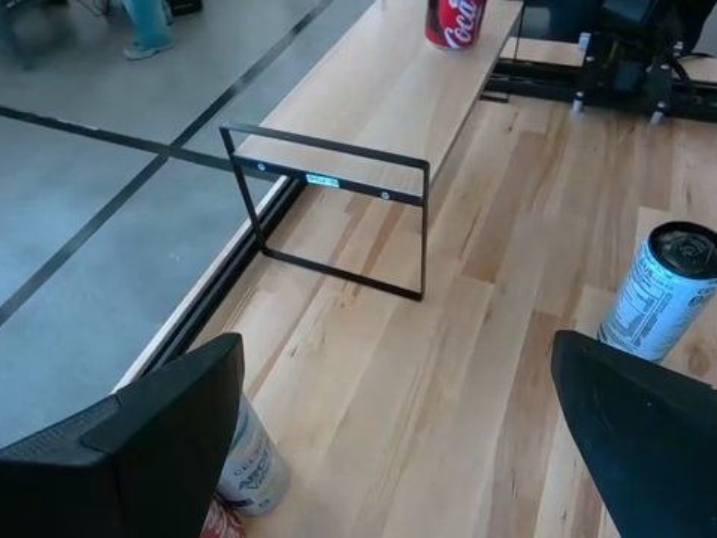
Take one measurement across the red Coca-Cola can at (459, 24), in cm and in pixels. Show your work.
True size ≈ 6.1 cm
Endpoints: (426, 24), (480, 24)
Size in the image = 480 − 426 = 54 px
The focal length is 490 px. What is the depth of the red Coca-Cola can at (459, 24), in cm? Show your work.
Distance = focal length × true size ÷ size in the image = 490 × 6.1 ÷ 54 = 55.4 cm
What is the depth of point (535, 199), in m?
0.60
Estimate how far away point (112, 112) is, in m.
2.44
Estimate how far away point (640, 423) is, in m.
0.08
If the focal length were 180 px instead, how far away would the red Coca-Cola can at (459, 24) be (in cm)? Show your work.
Distance = focal length × true size ÷ size in the image = 180 × 6.1 ÷ 54 = 20.3 cm
